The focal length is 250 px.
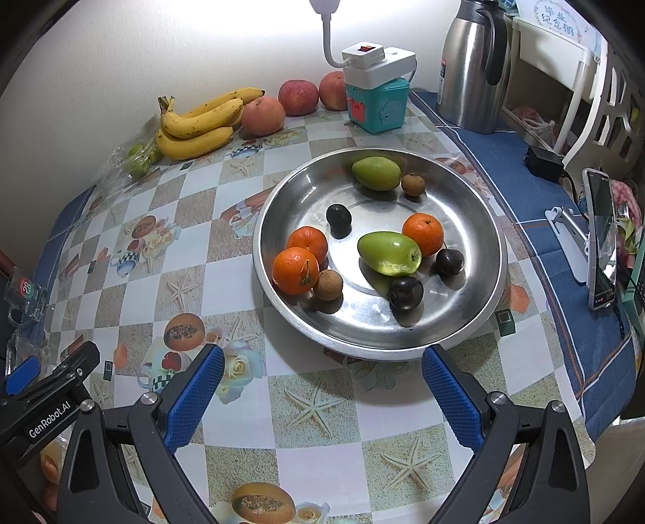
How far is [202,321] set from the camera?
0.722 ft

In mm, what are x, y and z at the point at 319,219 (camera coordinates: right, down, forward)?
(-1, -61, 257)

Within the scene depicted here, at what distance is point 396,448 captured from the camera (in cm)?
15.0

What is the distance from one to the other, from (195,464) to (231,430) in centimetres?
5.7

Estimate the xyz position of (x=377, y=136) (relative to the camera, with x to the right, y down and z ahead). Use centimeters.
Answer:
(8.6, -21.4, 32.5)

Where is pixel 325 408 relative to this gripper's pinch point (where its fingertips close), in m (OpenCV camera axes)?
(0.002, 0.065, 0.044)

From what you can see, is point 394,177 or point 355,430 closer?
point 355,430

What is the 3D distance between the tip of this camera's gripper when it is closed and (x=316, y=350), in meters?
0.071

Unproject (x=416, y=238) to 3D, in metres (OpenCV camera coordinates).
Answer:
(0.082, -0.034, 0.202)

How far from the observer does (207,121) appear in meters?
0.324

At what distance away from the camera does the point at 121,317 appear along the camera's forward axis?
233 millimetres

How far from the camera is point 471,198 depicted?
218 millimetres

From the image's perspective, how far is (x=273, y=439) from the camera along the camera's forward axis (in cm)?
16.4

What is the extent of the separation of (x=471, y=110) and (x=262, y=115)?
0.360 metres

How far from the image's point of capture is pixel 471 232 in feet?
0.720

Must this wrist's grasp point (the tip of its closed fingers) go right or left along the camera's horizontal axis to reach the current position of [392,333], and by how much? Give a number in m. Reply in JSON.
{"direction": "right", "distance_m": 0.057}

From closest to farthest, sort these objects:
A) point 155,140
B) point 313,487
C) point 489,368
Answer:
1. point 313,487
2. point 489,368
3. point 155,140

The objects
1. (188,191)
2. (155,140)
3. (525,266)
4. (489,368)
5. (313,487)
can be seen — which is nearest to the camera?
(313,487)

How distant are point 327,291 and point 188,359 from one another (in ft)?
0.486

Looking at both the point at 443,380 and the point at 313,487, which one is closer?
the point at 443,380

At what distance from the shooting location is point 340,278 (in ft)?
0.670

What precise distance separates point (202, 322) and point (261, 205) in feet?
0.490

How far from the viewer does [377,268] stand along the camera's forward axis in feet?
0.665

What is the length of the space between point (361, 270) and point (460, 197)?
140 mm

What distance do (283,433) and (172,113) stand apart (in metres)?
0.524

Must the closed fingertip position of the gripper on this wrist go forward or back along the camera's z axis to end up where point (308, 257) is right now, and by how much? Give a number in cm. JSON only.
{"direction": "forward", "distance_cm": 5.6}

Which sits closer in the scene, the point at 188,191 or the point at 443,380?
the point at 443,380
